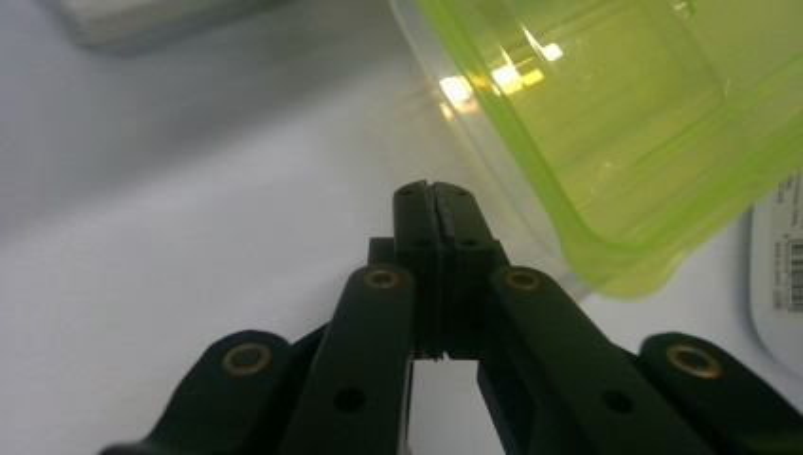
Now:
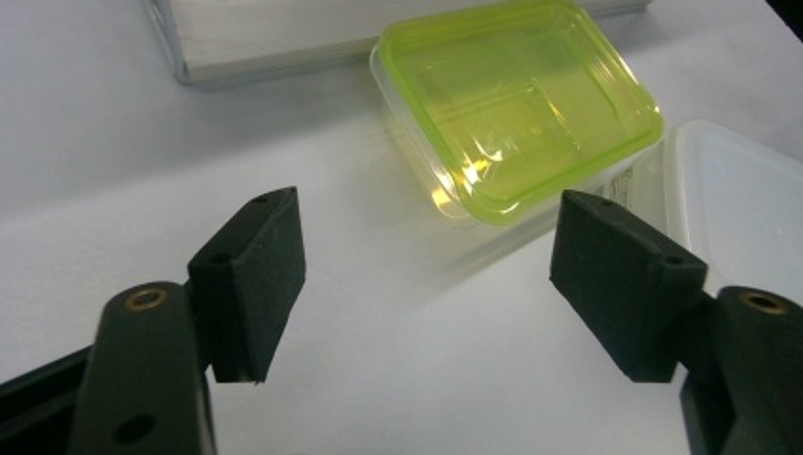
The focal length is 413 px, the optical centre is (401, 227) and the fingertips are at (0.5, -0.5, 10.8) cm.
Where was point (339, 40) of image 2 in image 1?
out of view
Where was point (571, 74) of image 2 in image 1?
out of view
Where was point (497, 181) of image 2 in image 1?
[612, 198]
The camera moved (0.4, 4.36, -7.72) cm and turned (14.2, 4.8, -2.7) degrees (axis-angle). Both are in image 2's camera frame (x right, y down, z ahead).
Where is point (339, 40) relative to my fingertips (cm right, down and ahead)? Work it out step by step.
In image 1: out of view, so can't triangulate
Estimated depth ≈ 23.1 cm
Right of the camera = (x - centre x) * depth / focal length = (339 - 401) * 23.1 / 413 = -3.5 cm
Down from the camera = (y - centre y) * depth / focal length = (40 - 227) * 23.1 / 413 = -10.5 cm
Offset = (right, down, depth) - fingertips = (-3.5, -10.5, 23.1) - (0.5, -0.5, 10.8) = (-4.0, -10.0, 12.3) cm
Between the fingers? no
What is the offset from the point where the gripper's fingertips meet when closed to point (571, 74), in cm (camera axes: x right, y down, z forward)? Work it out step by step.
In image 1: out of view, so can't triangulate
Estimated depth ≈ 24.2 cm
Right of the camera = (x - centre x) * depth / focal length = (571 - 401) * 24.2 / 413 = 10.0 cm
Down from the camera = (y - centre y) * depth / focal length = (74 - 227) * 24.2 / 413 = -9.0 cm
Offset = (right, down, depth) - fingertips = (10.0, -9.0, 24.2) - (0.5, -0.5, 10.8) = (9.5, -8.5, 13.4) cm
Between the fingers? no
